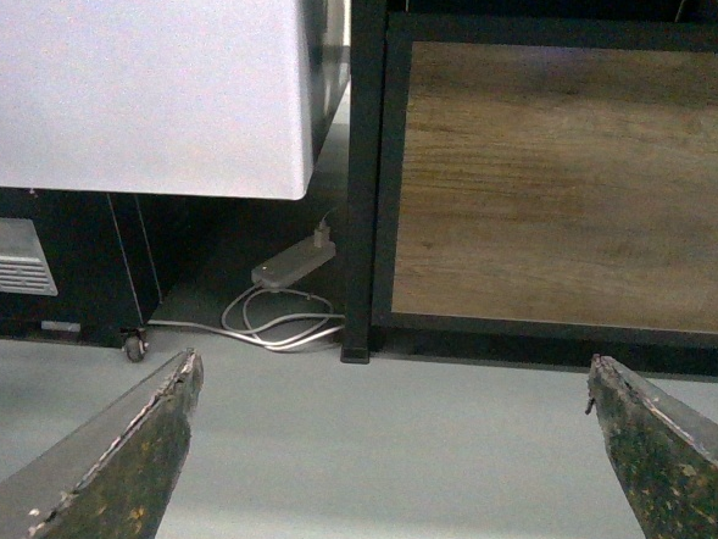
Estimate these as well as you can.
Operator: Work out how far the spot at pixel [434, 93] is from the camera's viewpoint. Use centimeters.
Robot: 61 centimeters
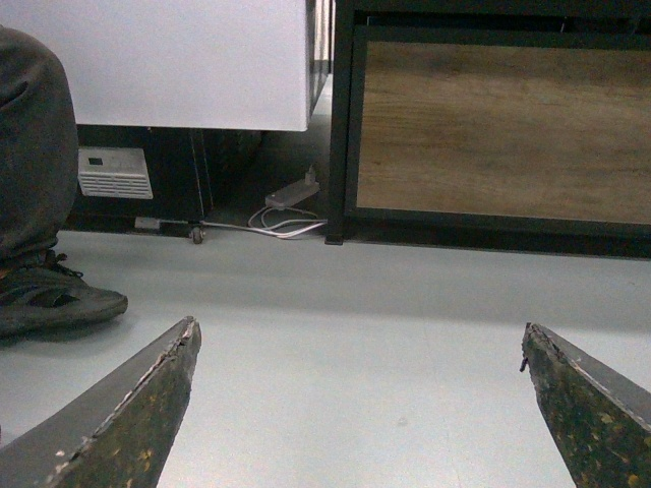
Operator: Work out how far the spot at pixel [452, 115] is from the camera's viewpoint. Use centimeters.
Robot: 97 centimeters
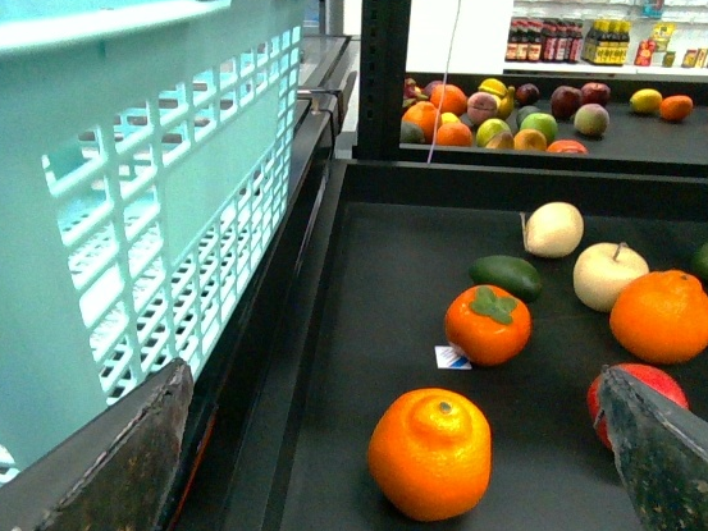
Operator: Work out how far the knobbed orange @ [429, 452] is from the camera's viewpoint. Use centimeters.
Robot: 37 centimeters
